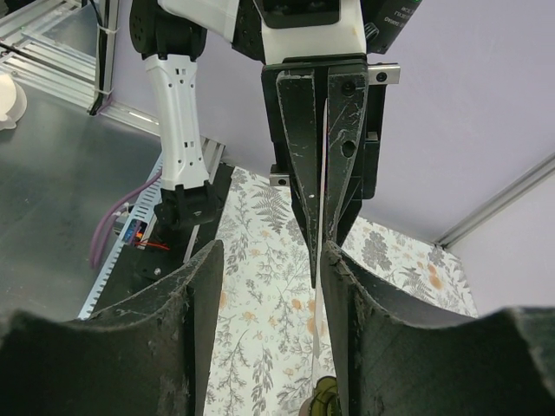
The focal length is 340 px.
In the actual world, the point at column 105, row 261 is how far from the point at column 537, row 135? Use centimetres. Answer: 93.7 centimetres
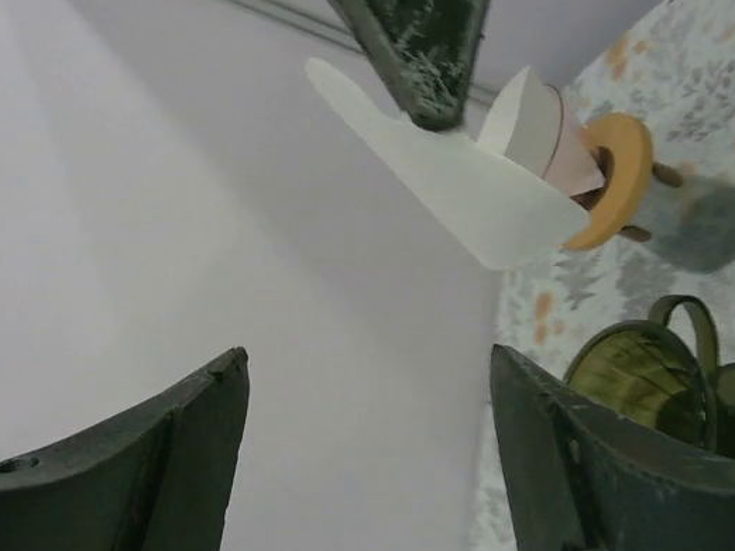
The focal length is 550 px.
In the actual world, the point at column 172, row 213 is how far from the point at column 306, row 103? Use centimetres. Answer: 27.5 centimetres
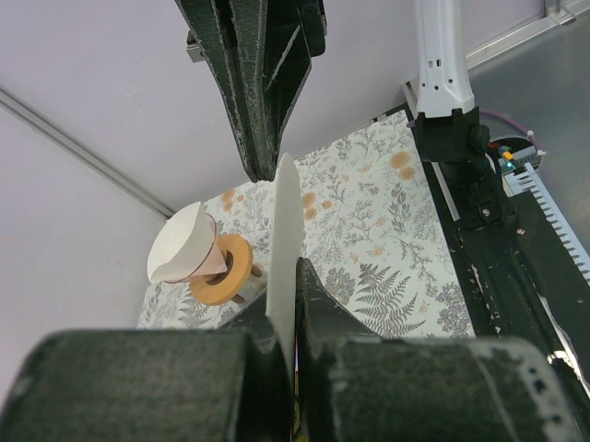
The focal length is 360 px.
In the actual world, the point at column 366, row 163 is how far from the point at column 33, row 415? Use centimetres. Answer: 72.6 centimetres
